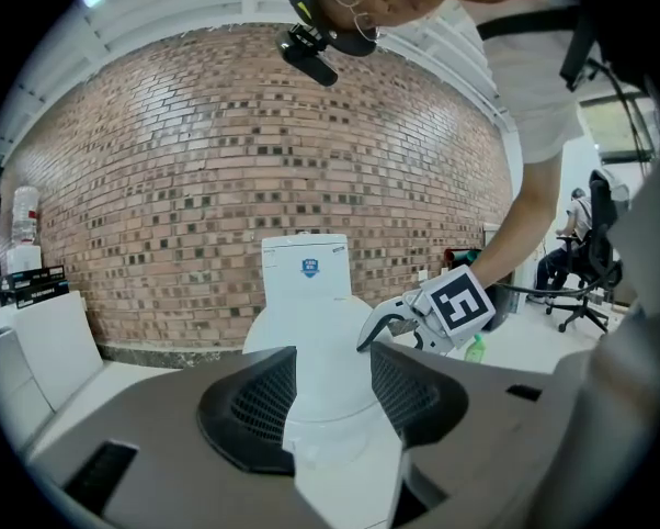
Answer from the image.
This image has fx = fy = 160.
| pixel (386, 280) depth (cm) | 98.8 |
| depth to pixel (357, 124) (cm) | 81.1 |
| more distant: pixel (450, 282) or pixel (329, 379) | pixel (329, 379) |
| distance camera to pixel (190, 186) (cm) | 61.7 |
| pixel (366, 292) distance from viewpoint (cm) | 95.7 |
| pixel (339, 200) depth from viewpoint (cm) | 84.1 |
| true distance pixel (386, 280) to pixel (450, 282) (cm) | 84.4 |
